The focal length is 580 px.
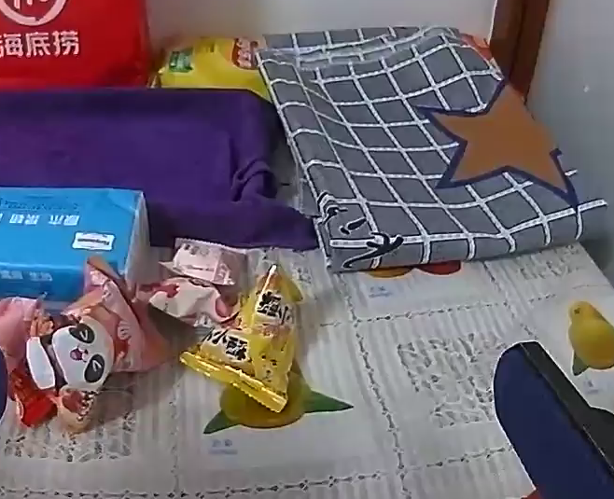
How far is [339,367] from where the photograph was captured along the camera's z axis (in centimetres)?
36.4

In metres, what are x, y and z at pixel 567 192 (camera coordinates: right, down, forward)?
(0.230, -0.044, 0.467)

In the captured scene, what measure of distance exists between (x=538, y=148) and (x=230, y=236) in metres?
0.30

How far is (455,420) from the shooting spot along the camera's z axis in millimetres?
332

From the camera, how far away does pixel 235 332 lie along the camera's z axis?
1.095 ft

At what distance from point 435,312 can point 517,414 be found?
0.31 meters

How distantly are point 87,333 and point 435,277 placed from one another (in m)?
0.26

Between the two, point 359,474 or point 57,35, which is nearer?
point 359,474

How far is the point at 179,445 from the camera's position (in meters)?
0.30

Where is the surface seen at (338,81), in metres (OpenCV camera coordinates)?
(0.035, -0.179, 0.598)

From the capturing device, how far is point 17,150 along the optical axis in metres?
0.52

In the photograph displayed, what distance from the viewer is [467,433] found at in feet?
1.06

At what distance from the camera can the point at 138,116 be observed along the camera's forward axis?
56.5 cm

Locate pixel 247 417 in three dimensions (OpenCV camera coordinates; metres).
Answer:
(-0.033, 0.099, 0.326)

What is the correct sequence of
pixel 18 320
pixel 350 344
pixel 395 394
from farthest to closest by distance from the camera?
pixel 350 344 > pixel 395 394 > pixel 18 320

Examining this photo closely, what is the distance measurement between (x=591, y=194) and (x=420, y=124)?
7.28 inches

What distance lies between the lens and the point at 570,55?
61.8cm

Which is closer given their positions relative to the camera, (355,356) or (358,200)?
(355,356)

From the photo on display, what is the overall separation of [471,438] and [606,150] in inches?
16.26

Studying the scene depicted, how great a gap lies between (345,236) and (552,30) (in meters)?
0.46

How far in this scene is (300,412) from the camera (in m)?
0.33

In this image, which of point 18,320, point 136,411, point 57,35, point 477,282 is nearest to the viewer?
point 18,320

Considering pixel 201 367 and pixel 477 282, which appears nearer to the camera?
pixel 201 367
